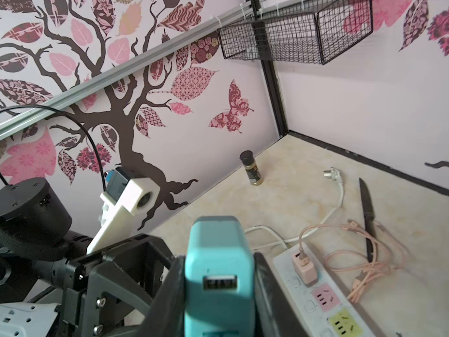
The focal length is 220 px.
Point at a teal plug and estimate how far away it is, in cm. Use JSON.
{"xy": [218, 261], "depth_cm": 8.0}
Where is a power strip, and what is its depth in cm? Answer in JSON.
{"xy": [337, 326], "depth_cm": 33.9}
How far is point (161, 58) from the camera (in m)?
0.637
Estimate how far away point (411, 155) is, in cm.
53.1
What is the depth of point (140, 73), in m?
0.622
